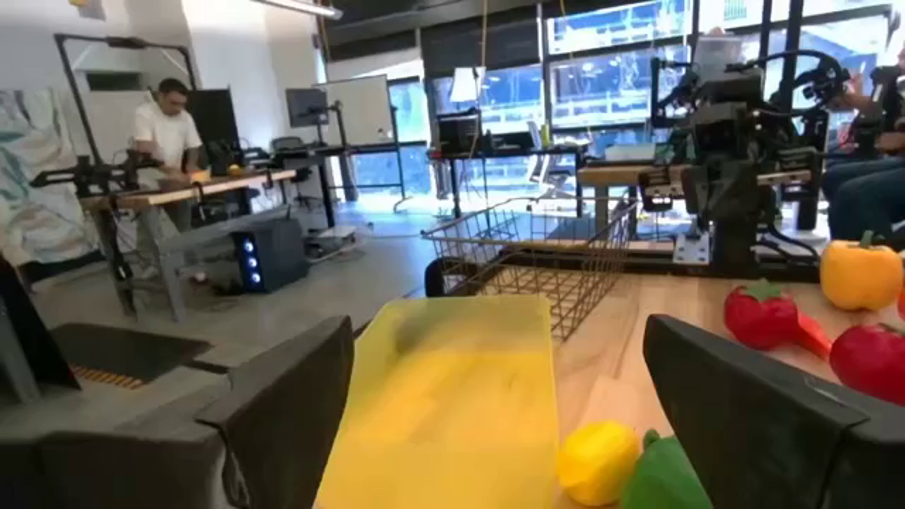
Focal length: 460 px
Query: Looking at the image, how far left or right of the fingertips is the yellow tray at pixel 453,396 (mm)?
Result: left 15 mm
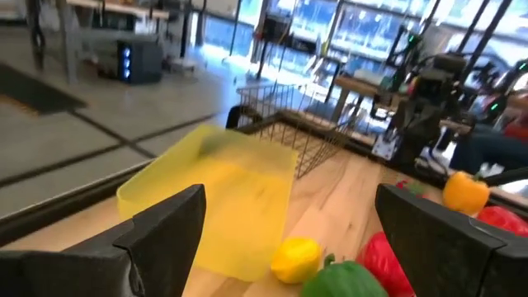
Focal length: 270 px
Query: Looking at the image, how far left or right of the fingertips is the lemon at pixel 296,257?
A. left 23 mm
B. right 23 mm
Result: B. right 23 mm
